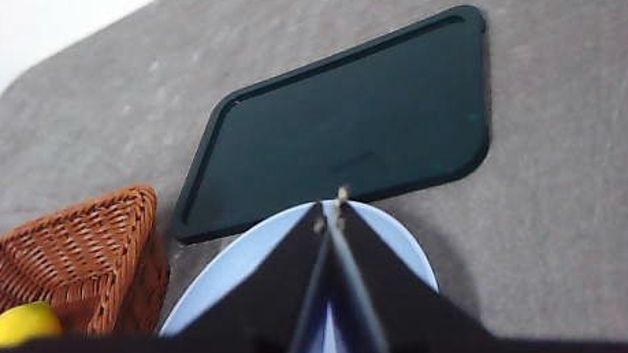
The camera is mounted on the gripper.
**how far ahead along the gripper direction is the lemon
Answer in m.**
around 0.25 m

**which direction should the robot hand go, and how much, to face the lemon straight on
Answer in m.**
0.22 m to the left; 0.24 m down

